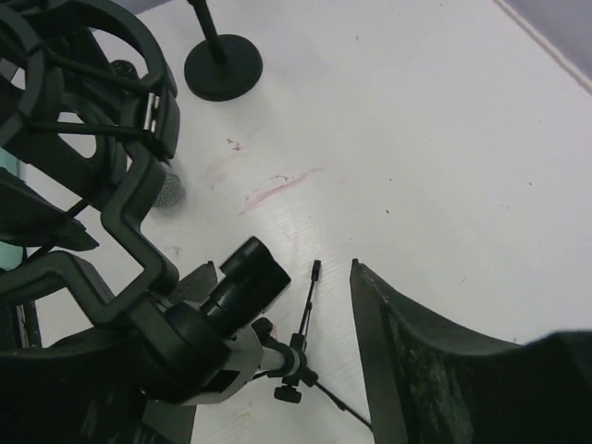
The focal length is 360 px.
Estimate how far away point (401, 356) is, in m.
0.073
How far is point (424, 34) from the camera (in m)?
0.503
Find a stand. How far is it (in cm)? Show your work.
Pixel: (225, 65)
Endpoints: (193, 49), (259, 54)
Size in pixels = √((259 − 193)² + (54 − 49)²) = 66 px
True size ≈ 9.5 cm
Distance from the camera = focal length × true size / size in pixels = 360 × 9.5 / 66 = 51.8 cm
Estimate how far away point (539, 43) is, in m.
0.480
